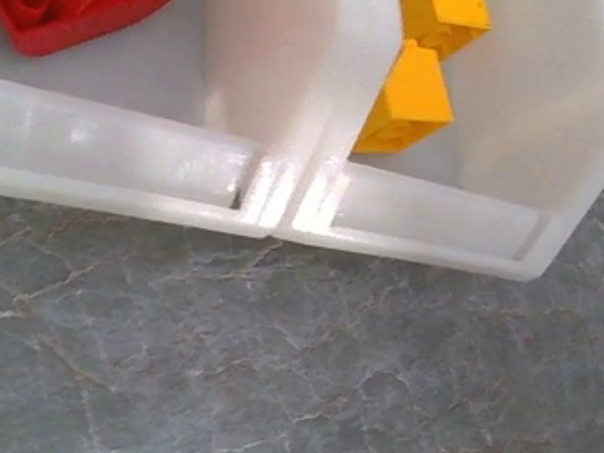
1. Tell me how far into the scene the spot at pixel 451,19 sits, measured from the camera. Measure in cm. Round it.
29
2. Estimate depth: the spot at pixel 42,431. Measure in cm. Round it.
19
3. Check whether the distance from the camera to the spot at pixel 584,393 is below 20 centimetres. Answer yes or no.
No.
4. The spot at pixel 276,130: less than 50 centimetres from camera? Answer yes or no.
Yes.
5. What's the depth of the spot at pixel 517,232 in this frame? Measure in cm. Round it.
27
